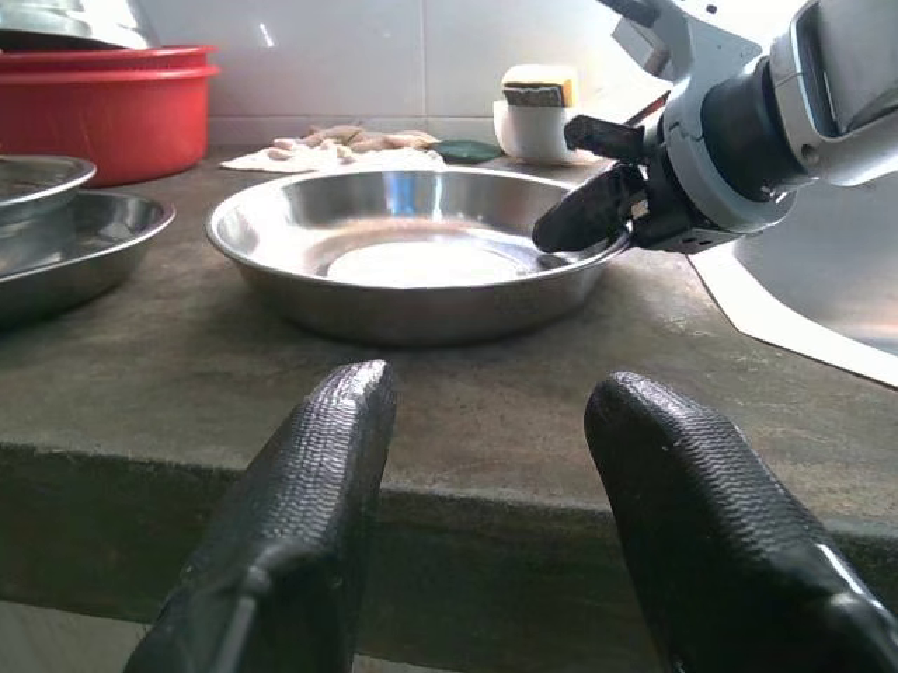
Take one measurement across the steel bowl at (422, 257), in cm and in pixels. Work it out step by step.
Physical size: about 14.6 cm
Edge pixels: (236, 263), (620, 251)
Size in pixels = sqrt((620 - 236)^2 + (263 - 251)^2) = 384 px
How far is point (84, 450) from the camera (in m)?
0.163
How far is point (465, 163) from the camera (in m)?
0.583
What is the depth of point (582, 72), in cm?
61.8
